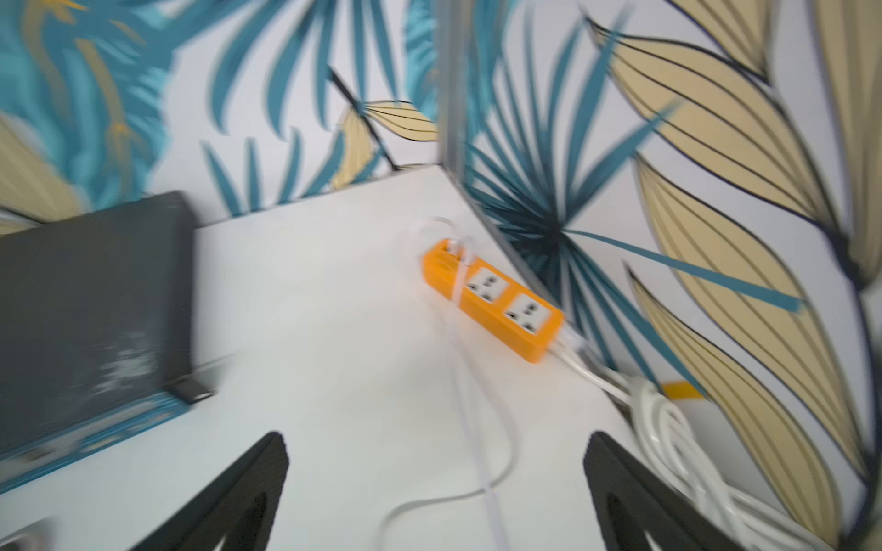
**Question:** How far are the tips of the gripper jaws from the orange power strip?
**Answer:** 21.9 centimeters.

